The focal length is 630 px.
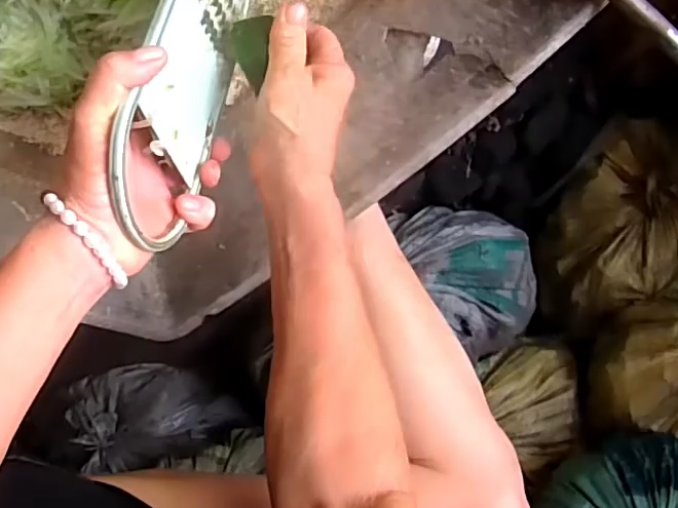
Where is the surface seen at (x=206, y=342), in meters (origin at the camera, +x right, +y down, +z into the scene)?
(-0.207, 0.143, 0.993)

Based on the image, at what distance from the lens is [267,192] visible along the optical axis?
1.212 feet

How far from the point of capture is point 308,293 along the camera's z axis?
35.9 cm

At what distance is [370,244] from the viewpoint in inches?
20.32

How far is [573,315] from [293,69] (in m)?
0.73

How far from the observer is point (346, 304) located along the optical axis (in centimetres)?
35.7

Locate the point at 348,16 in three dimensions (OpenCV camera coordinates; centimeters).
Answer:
(1.5, -20.1, 51.9)

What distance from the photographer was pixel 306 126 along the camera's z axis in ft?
1.17

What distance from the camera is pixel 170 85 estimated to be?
31.7cm

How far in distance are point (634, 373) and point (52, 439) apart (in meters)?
0.86

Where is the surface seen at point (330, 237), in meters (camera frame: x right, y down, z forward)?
(-0.005, -0.009, 0.360)

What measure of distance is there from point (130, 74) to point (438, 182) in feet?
2.02

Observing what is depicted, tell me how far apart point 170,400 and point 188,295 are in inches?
18.91

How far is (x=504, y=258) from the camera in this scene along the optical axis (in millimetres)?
826

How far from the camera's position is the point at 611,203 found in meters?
0.88

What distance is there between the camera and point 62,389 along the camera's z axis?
913mm
